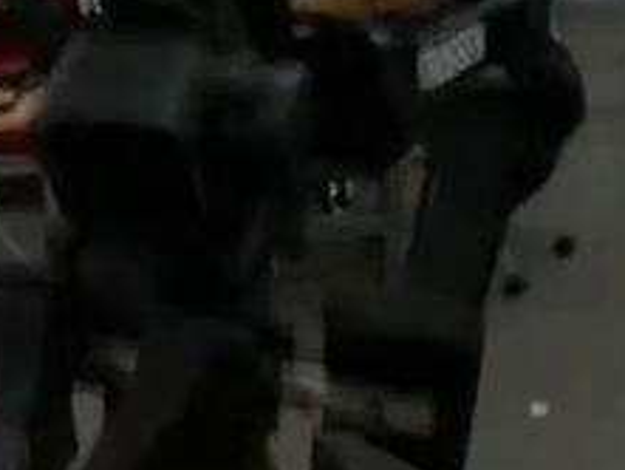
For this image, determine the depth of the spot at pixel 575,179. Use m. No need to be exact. roughly 3.80 meters
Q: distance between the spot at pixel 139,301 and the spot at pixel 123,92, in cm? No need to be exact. roughly 6 centimeters
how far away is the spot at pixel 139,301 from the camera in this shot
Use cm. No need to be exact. roughly 24 centimeters
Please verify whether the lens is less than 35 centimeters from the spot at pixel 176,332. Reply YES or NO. YES
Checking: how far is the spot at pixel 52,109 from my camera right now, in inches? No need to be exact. roughly 9 inches
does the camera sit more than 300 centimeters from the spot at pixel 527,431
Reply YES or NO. NO
